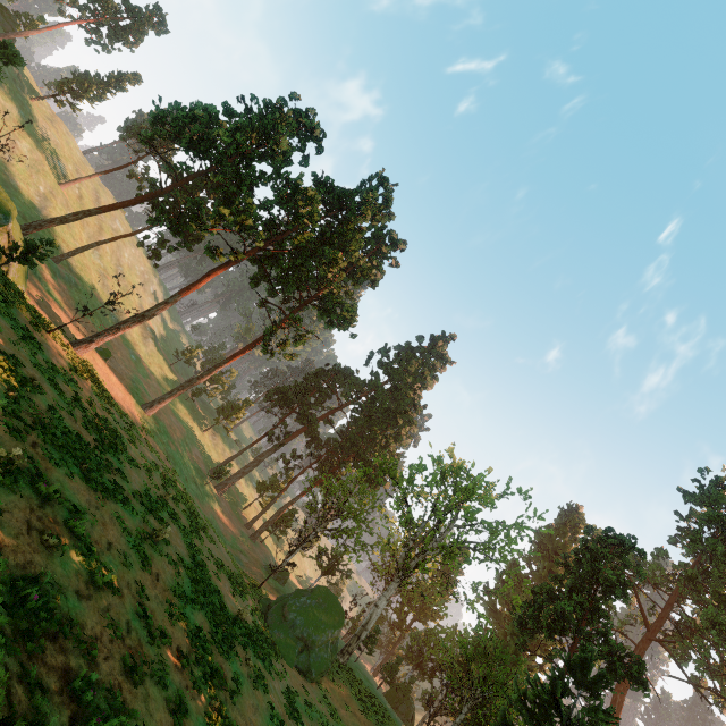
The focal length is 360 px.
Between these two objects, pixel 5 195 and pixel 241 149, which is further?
pixel 241 149

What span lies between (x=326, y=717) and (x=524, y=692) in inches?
501

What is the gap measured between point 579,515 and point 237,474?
55893 mm

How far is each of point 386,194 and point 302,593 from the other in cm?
4089

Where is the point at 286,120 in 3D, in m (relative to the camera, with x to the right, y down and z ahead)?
(-7.46, -23.60, 35.38)

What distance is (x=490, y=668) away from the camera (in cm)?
2739

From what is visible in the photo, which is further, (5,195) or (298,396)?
(298,396)

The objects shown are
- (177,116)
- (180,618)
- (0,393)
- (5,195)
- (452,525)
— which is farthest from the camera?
(452,525)

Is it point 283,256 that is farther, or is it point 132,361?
point 132,361

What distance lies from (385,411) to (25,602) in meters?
45.3

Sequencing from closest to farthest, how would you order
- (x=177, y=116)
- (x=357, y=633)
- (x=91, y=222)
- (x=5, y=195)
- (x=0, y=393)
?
(x=0, y=393)
(x=5, y=195)
(x=177, y=116)
(x=357, y=633)
(x=91, y=222)

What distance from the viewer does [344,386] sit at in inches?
2274

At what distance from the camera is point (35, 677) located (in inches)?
245

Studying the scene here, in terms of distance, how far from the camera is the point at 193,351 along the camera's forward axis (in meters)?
61.9

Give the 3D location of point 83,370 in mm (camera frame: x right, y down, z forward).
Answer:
(-19595, 517, 25438)

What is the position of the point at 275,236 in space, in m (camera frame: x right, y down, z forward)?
(-9.57, -13.76, 39.50)

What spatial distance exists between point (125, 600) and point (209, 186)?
45.6m

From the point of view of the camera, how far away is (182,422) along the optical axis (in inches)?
1945

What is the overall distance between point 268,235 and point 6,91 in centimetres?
4287

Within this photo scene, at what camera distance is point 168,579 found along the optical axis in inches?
592

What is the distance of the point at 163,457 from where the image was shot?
110ft

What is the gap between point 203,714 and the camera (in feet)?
37.2

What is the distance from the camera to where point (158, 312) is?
31.3m
